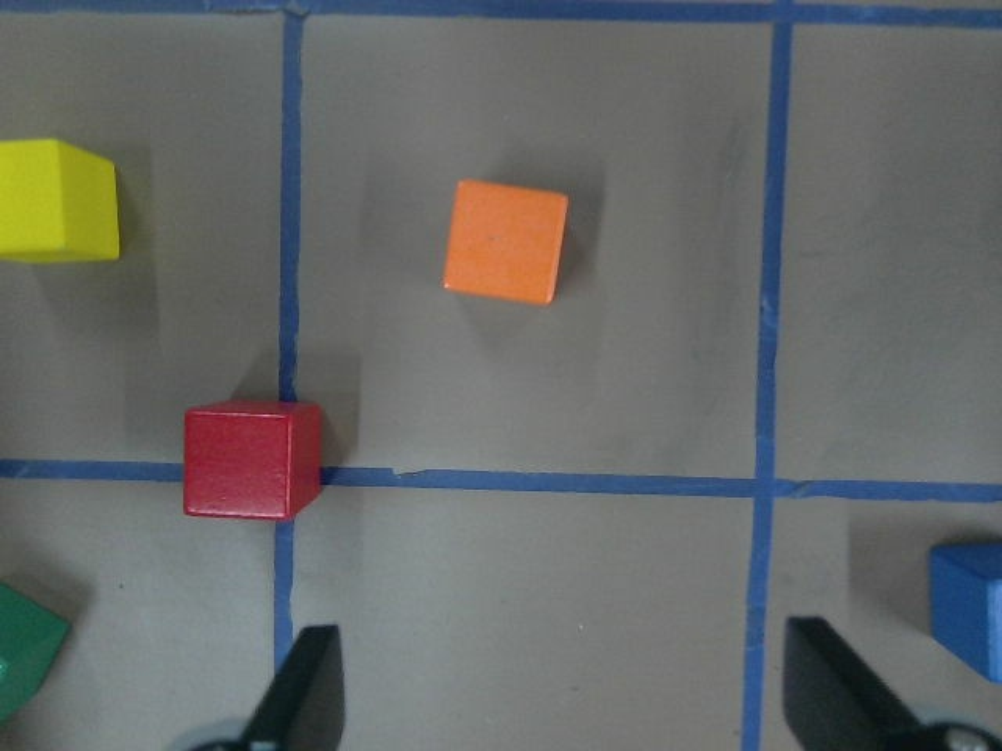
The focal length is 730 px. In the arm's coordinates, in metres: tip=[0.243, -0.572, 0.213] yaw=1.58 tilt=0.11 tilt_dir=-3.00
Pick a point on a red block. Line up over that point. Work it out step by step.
Red block: pixel (252, 452)
Spot straight below the gripper: (535, 487)
Offset right in the picture ≈ -0.126 m
Offset up in the picture ≈ 0.026 m
Picture right, in the arm's axes = (cos(yaw), sin(yaw)) = (cos(1.58), sin(1.58)) = (-0.009, 1.000)
Picture up, in the arm's axes = (-sin(yaw), cos(yaw)) = (-1.000, -0.009)
Move = offset right × picture right + offset up × picture up = -0.126 × (-0.009, 1.000) + 0.026 × (-1.000, -0.009) = (-0.025, -0.126) m
Target = tip + move = (0.243, -0.572) + (-0.025, -0.126) = (0.218, -0.698) m
Length of the move = √((-0.025)² + (-0.126)²) = 0.128 m
Already lined up (within 0.02 m)? 0.128 ≥ 0.02, so no
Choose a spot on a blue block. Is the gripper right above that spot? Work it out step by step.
Blue block: pixel (965, 571)
Spot straight below the gripper: (535, 487)
Offset right in the picture ≈ 0.201 m
Offset up in the picture ≈ -0.040 m
Picture right, in the arm's axes = (cos(yaw), sin(yaw)) = (cos(1.58), sin(1.58)) = (-0.009, 1.000)
Picture up, in the arm's axes = (-sin(yaw), cos(yaw)) = (-1.000, -0.009)
Move = offset right × picture right + offset up × picture up = 0.201 × (-0.009, 1.000) + (-0.040) × (-1.000, -0.009) = (0.038, 0.201) m
Target = tip + move = (0.243, -0.572) + (0.038, 0.201) = (0.281, -0.371) m
Length of the move = √(0.038² + 0.201²) = 0.205 m
Lined up (within 0.02 m)? 0.205 ≥ 0.02, so no
